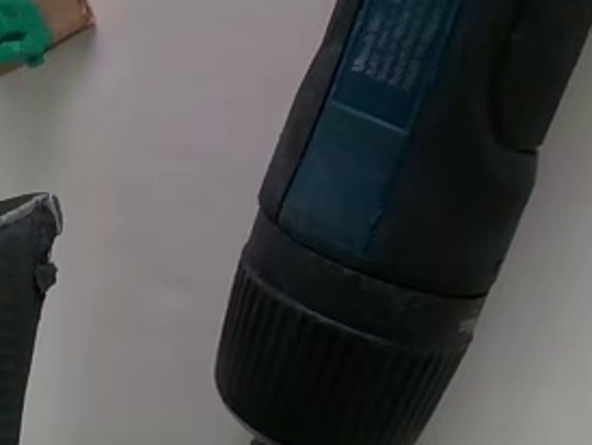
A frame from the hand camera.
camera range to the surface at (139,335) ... 16.4 cm
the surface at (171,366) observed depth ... 16.2 cm
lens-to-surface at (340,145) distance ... 11.2 cm
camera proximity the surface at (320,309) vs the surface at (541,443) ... The surface at (320,309)
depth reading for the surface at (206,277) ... 15.7 cm
